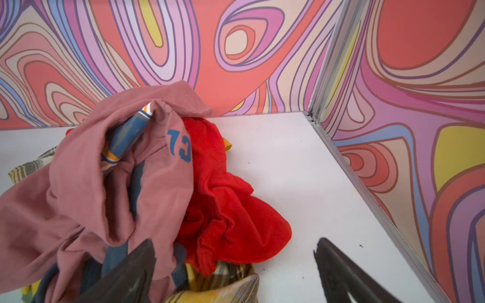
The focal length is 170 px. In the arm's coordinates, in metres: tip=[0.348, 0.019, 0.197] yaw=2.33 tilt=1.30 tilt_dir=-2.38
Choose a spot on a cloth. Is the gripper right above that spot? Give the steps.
Cloth: at (233, 229)
Going straight down, the gripper lands at: (232, 297)
Error right in the image ≈ 0.002 m
Error up in the image ≈ 0.067 m
Image right, in the arm's axes = (cos(yaw), sin(yaw)) = (cos(2.33), sin(2.33)) = (-0.688, 0.725)
Image up, in the arm's axes = (-sin(yaw), cos(yaw)) = (-0.725, -0.688)
Move = error right · image right + error up · image up = 0.002 · (-0.688, 0.725) + 0.067 · (-0.725, -0.688) = (-0.050, -0.045) m
Goal = tip + move = (0.348, 0.019) + (-0.050, -0.045) = (0.298, -0.026) m
Length of the move = √((-0.050)² + (-0.045)²) = 0.067 m
Lined up (within 0.02 m)? 0.067 ≥ 0.02, so no
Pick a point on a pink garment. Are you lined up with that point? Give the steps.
Pink garment: at (41, 237)
Going straight down, the gripper lands at: (232, 297)
Error right in the image ≈ -0.220 m
Error up in the image ≈ 0.047 m
Image right, in the arm's axes = (cos(yaw), sin(yaw)) = (cos(2.33), sin(2.33)) = (-0.688, 0.725)
Image up, in the arm's axes = (-sin(yaw), cos(yaw)) = (-0.725, -0.688)
Move = error right · image right + error up · image up = -0.220 · (-0.688, 0.725) + 0.047 · (-0.725, -0.688) = (0.117, -0.192) m
Goal = tip + move = (0.348, 0.019) + (0.117, -0.192) = (0.465, -0.173) m
Length of the move = √(0.117² + (-0.192)²) = 0.225 m
Lined up (within 0.02 m)? 0.225 ≥ 0.02, so no
